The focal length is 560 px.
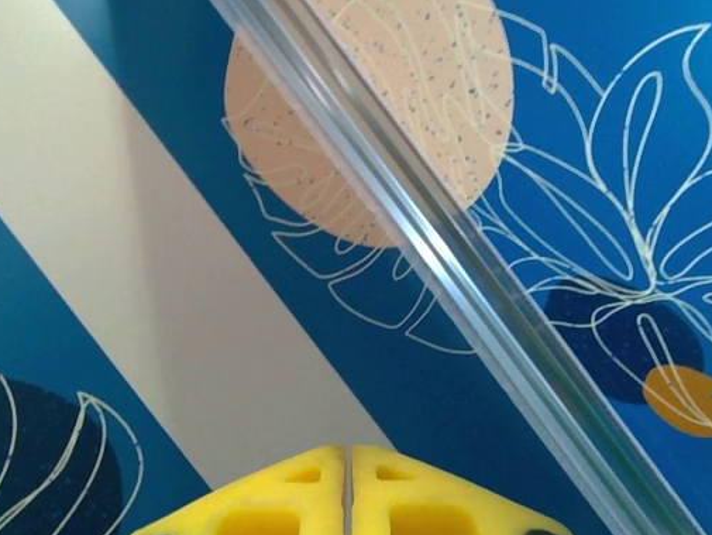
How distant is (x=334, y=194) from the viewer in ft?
1.356

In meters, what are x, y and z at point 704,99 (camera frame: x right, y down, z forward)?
(0.165, -0.079, 0.264)

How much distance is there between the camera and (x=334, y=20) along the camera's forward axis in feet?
1.312

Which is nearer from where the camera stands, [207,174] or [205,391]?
[205,391]

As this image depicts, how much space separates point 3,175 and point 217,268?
0.137 metres

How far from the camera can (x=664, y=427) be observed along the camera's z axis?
1.294ft

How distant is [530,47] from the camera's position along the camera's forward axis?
0.309 meters

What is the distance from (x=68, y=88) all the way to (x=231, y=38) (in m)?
0.124

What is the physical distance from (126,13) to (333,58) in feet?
0.489

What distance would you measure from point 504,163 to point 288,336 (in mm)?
182

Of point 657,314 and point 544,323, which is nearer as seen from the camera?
point 657,314

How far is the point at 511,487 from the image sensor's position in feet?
1.338

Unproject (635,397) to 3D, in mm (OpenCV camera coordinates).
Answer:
(199, 93, 398)

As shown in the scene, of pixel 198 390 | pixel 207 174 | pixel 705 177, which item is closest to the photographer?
pixel 705 177

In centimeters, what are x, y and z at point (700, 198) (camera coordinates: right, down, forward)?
(17.9, -3.6, 29.1)

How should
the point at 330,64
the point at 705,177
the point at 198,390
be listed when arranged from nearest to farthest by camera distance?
the point at 705,177
the point at 198,390
the point at 330,64

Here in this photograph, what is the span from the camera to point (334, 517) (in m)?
0.069

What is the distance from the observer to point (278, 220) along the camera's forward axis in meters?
0.389

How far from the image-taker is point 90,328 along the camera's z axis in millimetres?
320

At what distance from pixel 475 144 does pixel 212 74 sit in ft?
0.640

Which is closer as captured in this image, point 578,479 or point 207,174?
point 207,174

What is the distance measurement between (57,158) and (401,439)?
0.289m

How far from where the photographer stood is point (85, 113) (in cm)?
35.3
